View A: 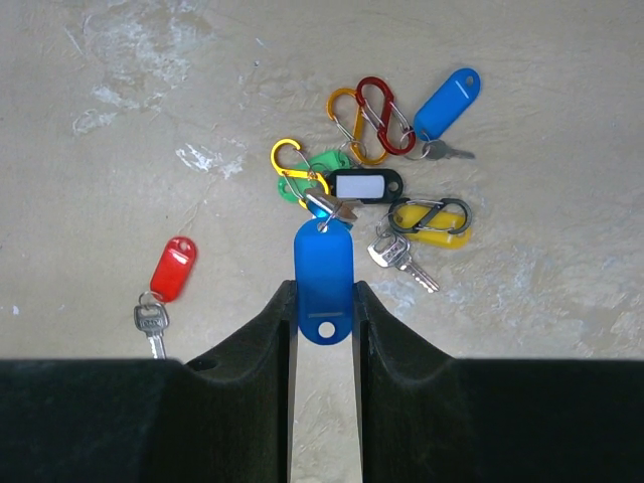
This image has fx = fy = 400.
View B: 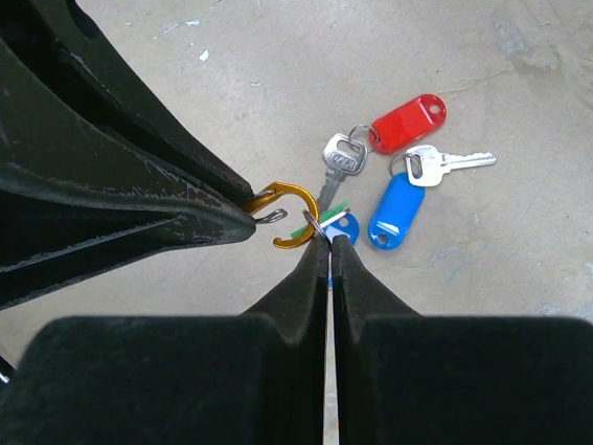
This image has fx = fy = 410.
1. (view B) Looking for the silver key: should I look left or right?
right
